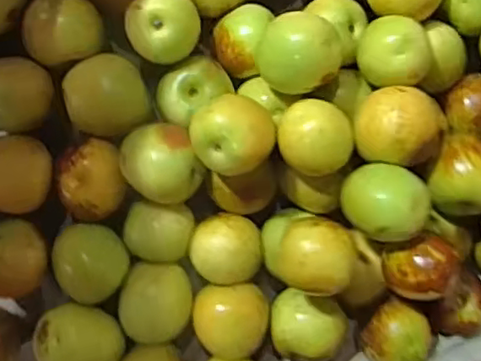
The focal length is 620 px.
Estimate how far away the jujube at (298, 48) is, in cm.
32.1
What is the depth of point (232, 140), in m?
0.298
